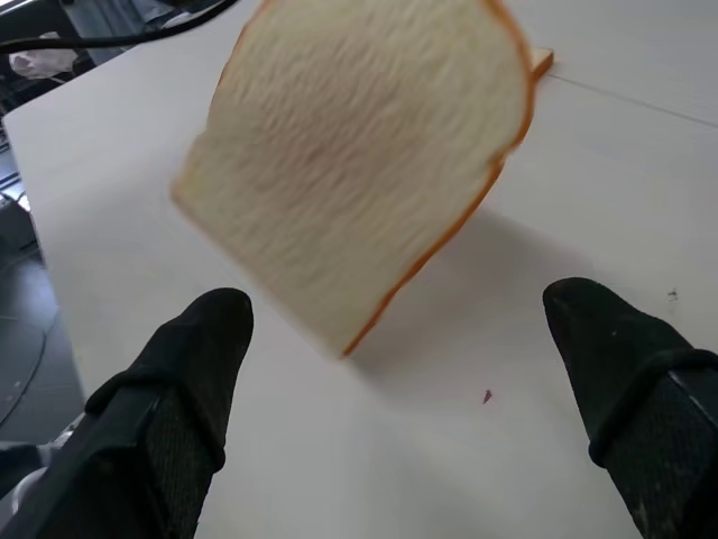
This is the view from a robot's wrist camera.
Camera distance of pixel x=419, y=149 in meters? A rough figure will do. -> 0.14 m
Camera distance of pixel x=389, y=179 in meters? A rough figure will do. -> 0.15 m
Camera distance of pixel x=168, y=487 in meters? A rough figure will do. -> 0.06 m
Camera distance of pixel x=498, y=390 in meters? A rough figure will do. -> 0.19 m
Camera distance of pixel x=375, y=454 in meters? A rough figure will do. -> 0.19 m
